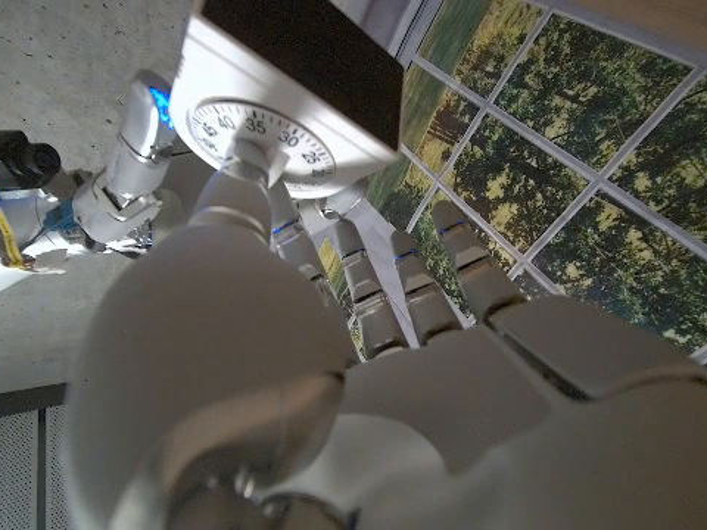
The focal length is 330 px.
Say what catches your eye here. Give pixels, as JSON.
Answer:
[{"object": "white timer", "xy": [277, 100]}]

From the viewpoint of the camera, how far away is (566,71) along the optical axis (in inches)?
17.36

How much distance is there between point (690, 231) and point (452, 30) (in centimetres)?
43.8

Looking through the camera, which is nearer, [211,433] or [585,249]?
[211,433]

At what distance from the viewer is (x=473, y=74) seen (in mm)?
537

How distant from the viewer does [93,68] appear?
0.679 meters

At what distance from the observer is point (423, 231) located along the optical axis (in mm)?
610

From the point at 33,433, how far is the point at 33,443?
3.1cm

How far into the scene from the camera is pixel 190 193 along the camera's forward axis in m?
0.221

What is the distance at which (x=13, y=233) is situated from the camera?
219 mm

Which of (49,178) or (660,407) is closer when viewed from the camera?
(660,407)

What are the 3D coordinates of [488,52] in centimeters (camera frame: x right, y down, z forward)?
(21.0, -30.4, 51.9)

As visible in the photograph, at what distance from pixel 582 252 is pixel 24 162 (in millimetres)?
548

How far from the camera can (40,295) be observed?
0.952 metres

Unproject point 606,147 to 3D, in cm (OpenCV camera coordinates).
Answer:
(31.2, -13.3, 40.9)

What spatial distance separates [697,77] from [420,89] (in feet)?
1.220

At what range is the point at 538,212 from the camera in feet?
1.530

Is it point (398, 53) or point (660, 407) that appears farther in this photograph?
point (398, 53)
